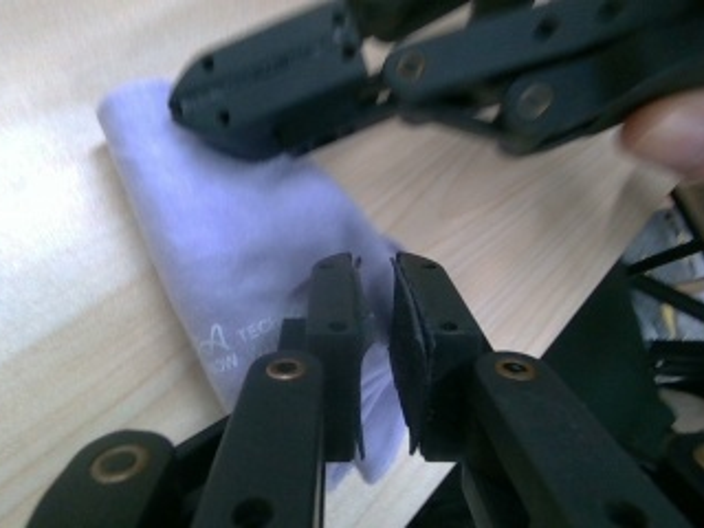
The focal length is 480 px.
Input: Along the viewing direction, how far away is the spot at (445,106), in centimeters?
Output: Approx. 9.2 centimeters
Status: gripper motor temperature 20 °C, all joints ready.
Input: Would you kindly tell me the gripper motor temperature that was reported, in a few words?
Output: 20 °C
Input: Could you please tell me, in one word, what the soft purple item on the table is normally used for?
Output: Cleaning
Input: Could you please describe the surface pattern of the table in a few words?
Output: Light wood grain
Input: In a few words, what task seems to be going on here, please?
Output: Gripping or folding a cloth
